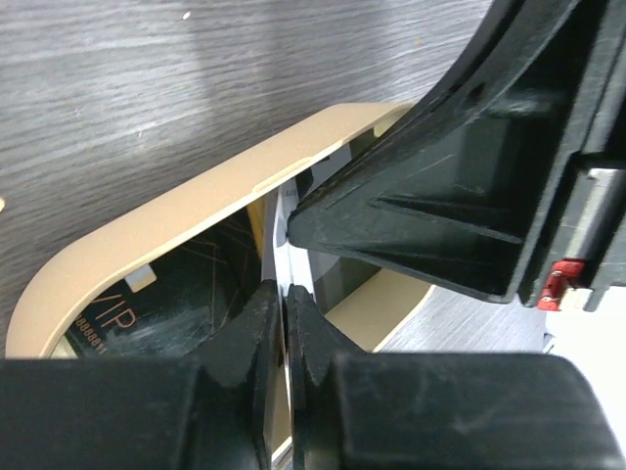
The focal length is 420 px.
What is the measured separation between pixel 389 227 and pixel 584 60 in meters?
0.071

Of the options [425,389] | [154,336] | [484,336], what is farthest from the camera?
[484,336]

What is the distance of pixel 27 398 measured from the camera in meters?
0.030

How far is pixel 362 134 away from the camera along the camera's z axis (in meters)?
0.166

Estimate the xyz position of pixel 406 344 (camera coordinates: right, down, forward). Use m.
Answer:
(0.066, 0.077, 0.303)

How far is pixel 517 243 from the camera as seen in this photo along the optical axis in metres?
0.128

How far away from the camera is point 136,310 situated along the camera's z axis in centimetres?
13.5

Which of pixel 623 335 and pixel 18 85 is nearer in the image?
pixel 18 85

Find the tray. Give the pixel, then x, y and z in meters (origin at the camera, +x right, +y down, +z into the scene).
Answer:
(167, 230), at (-0.039, -0.001, 0.113)

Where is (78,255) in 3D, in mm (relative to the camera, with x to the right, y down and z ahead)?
(-65, 6, 114)

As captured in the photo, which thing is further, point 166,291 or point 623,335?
point 623,335

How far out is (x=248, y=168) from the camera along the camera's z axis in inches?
5.48

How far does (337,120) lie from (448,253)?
65 millimetres

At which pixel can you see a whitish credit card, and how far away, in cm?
[289, 257], 16.1 cm

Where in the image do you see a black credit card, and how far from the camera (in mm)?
[167, 304], 141 mm

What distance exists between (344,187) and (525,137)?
0.055 metres

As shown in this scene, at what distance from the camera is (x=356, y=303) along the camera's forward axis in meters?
0.217

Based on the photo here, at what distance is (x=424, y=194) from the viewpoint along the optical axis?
0.138 meters

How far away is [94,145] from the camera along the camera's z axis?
0.128 meters

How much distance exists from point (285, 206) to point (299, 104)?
0.054m
